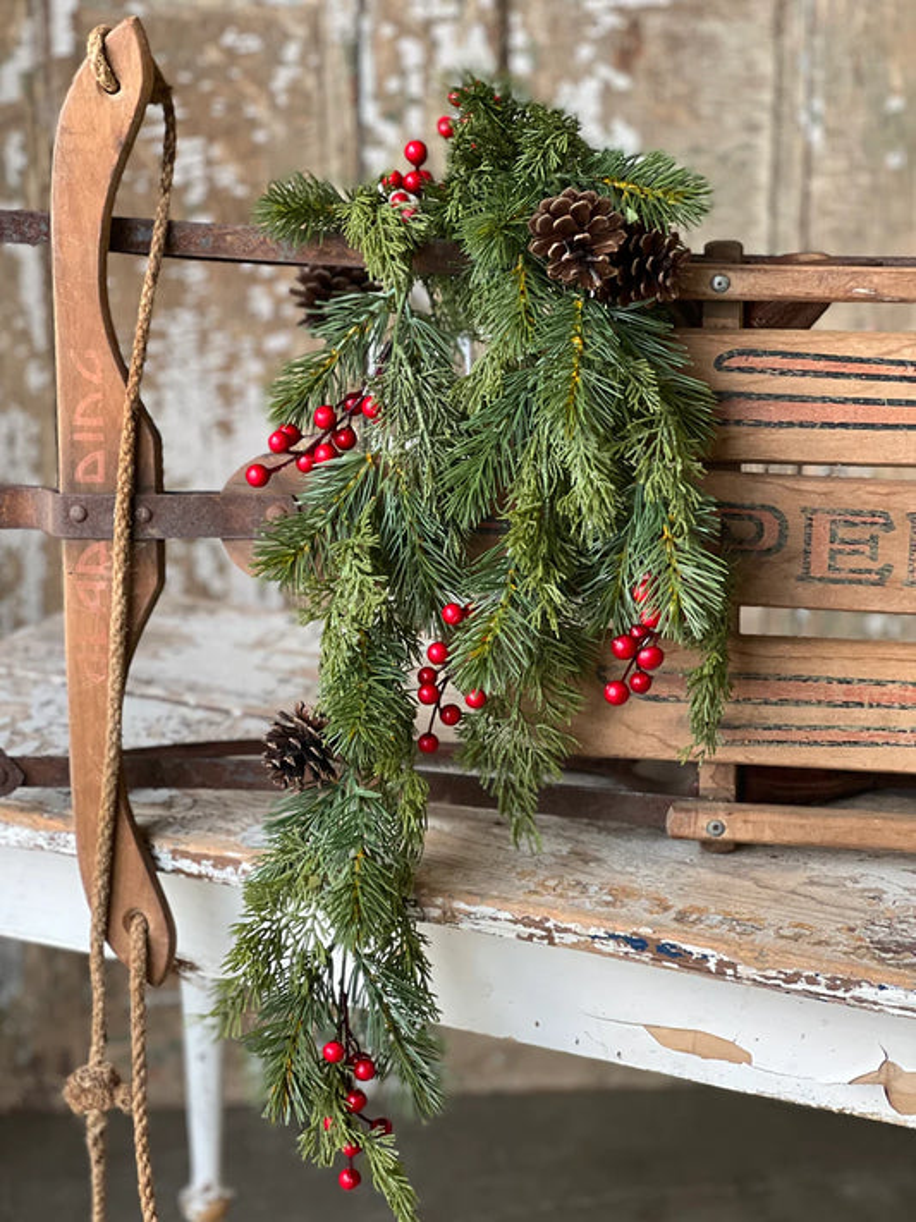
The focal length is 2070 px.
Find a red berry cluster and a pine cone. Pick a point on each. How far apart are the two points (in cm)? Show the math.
Red berry cluster: at (353, 1095), depth ≈ 109.6 cm
Pine cone: at (578, 238), depth ≈ 103.5 cm
Gap across the image ≈ 45.8 cm
Depth gap = 109.6 - 103.5 = 6.1 cm
Distance = √(gap across the image² + depth gap²) = √(45.8² + 6.1²) = 46.2 cm
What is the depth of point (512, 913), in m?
1.13
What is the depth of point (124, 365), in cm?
111.7
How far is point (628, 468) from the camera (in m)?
1.08
